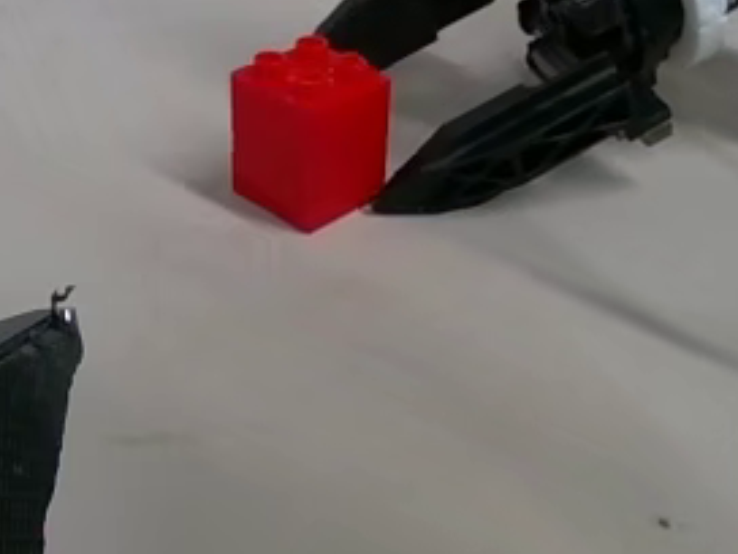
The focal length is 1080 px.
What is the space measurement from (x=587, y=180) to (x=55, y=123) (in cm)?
17.6

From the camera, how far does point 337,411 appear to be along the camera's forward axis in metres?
0.247

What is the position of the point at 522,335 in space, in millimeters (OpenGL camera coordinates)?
(39, -15, -270)

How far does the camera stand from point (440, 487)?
0.746 feet

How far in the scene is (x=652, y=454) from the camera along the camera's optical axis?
23.7 centimetres

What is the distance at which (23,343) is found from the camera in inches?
3.56

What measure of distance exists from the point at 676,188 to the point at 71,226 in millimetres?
181

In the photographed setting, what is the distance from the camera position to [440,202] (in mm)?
312

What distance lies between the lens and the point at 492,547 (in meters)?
0.214

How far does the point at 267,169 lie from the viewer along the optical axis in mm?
305

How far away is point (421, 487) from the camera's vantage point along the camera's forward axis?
0.227m

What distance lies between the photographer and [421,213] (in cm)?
31.3

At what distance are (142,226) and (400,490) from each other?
0.126 metres

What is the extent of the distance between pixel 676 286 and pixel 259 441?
4.79 inches

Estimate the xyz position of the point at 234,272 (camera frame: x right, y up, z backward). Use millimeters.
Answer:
(-37, 1, -293)

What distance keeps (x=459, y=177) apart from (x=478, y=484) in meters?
0.106

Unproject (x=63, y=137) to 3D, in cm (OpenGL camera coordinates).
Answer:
(-10.1, 4.6, -35.3)

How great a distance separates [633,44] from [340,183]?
9.0 cm
